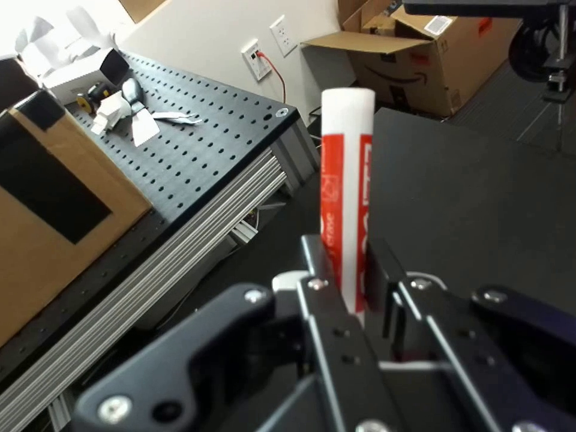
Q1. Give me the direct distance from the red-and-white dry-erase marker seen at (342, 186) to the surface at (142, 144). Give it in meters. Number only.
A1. 0.452

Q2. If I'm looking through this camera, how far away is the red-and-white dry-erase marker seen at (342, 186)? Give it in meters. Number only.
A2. 0.153

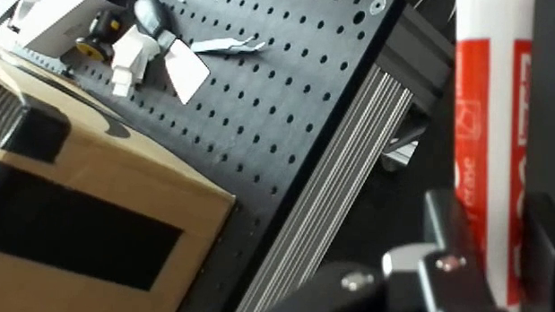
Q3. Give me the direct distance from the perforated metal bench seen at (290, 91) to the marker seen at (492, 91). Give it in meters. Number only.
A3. 0.340

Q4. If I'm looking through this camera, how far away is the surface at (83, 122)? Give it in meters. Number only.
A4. 0.416

